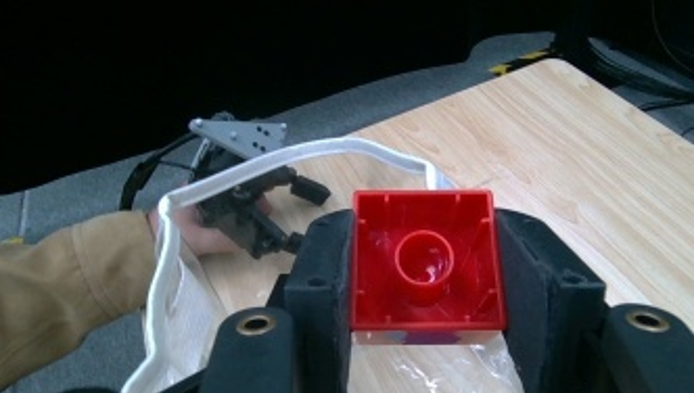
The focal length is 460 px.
Work out how far the spot at (542, 157) is from the camera's viewpoint. Roughly is fine.
roughly 49 centimetres
How far does the camera sit from the spot at (460, 176)? Roughly is fine.
roughly 49 centimetres
How far is it from the spot at (542, 157) over to the spot at (586, 276)? Roughly is fine.
roughly 46 centimetres
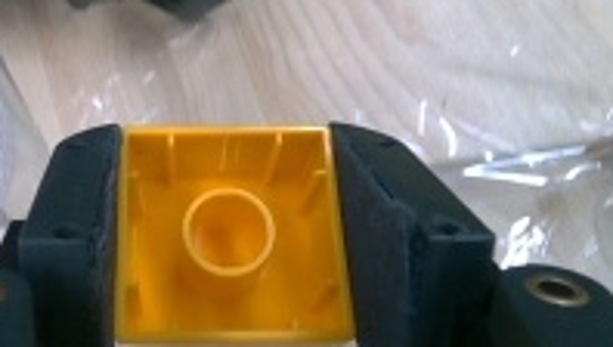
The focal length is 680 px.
Work out how far the spot at (153, 218) is from the camera's viewpoint. Roughly is fine.
roughly 10 centimetres
How far does the camera sit from the spot at (407, 267)? Roughly is fine.
roughly 8 centimetres
How far is it from the spot at (218, 320) over to the spot at (44, 283)? Roughly is fine.
roughly 3 centimetres
